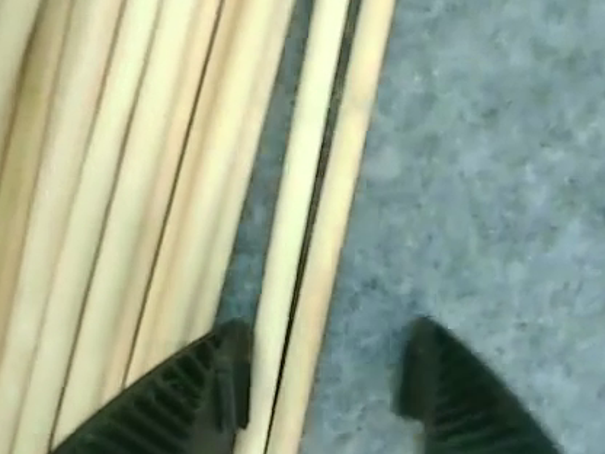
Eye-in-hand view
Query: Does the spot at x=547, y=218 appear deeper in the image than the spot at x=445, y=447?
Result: Yes
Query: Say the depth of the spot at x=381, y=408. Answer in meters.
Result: 0.131 metres
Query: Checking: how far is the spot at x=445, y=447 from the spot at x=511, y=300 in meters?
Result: 0.046 metres
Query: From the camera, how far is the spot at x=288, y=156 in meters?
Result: 0.126 metres
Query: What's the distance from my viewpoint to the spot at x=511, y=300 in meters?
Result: 0.130 metres
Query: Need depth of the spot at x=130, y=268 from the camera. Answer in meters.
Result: 0.127 metres
